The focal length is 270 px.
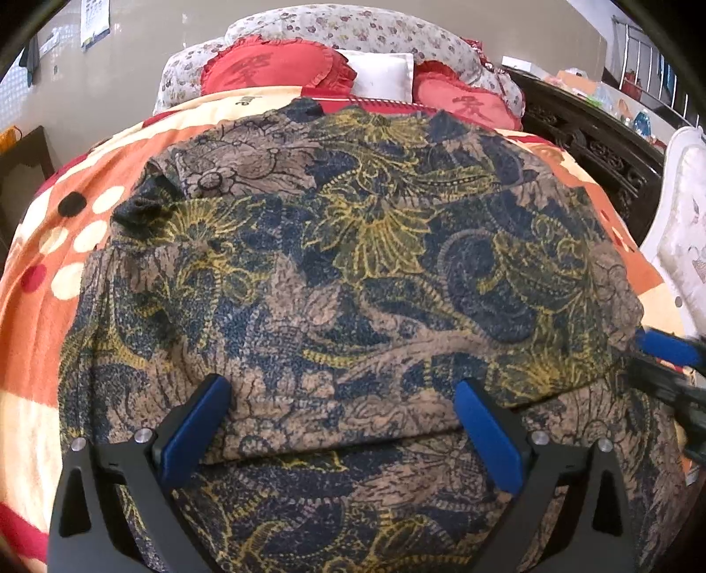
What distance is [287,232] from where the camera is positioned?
0.142m

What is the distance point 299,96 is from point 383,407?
0.428 m

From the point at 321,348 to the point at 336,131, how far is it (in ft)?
0.536

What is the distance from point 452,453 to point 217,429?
0.298 ft

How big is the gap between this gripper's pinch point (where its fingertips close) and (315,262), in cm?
5.6

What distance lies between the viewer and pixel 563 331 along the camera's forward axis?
11.1 cm

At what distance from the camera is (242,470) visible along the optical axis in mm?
79

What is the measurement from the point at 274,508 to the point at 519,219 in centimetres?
20.4

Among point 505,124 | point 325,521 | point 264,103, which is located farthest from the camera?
point 505,124

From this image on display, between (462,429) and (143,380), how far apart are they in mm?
133

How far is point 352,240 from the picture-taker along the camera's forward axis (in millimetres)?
142

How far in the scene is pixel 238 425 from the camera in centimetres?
9.0

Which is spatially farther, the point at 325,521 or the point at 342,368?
the point at 342,368

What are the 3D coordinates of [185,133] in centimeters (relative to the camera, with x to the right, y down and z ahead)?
(-14.9, -16.0, 18.9)

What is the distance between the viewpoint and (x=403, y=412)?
96 mm

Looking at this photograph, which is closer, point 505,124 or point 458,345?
point 458,345

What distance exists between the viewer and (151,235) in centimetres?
13.8

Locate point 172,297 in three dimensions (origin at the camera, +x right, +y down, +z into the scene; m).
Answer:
(-0.085, -0.002, 0.117)

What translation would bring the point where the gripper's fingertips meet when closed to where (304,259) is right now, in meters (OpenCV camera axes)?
(-0.019, -0.056, 0.004)

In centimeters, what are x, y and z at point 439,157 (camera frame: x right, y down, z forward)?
(7.5, -11.0, 17.7)

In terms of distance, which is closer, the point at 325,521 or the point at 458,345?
the point at 325,521

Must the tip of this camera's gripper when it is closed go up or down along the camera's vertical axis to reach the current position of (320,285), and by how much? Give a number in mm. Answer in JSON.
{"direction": "up", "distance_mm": 42}

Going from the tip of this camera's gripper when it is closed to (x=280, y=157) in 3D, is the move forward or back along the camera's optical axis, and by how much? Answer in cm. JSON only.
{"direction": "forward", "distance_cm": 3.3}

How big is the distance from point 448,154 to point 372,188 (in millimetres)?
79

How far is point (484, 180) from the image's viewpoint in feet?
0.562

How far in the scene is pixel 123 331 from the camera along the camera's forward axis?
0.310 ft

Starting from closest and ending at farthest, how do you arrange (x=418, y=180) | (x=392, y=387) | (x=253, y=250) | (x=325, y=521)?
(x=325, y=521) → (x=392, y=387) → (x=253, y=250) → (x=418, y=180)
